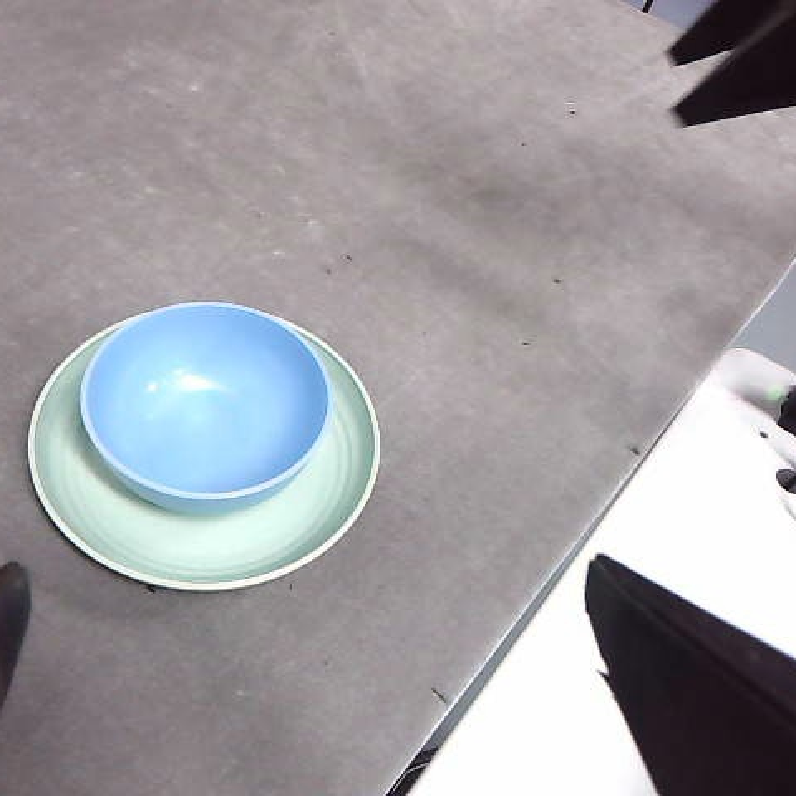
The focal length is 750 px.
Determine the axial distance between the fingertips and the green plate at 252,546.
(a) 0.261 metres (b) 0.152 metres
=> a
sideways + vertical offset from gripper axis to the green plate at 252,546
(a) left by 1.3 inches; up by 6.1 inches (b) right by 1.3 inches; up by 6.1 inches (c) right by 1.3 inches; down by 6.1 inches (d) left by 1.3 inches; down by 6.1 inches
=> d
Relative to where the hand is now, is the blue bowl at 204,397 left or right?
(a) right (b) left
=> b
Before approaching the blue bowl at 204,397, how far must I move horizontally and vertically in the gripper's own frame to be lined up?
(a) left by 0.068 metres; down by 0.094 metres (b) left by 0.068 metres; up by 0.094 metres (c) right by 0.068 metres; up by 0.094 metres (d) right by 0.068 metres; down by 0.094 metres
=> a
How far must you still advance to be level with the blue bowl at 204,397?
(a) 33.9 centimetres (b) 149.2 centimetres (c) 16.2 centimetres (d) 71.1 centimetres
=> a
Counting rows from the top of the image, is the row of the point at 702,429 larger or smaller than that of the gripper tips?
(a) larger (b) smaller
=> b
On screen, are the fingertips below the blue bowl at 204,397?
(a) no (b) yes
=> b
